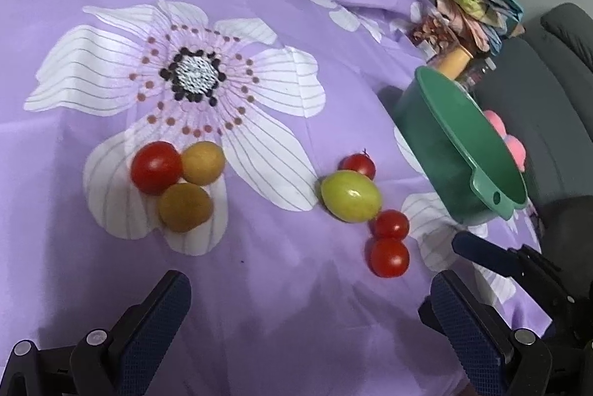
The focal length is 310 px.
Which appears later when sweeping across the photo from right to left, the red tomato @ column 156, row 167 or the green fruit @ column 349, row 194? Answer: The red tomato
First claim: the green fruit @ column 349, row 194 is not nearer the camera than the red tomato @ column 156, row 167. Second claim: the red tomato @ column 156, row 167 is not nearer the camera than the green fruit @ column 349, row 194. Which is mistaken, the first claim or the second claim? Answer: The second claim
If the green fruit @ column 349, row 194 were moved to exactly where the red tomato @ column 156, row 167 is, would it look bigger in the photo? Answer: Yes
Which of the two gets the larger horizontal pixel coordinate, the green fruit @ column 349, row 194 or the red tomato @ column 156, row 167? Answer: The green fruit
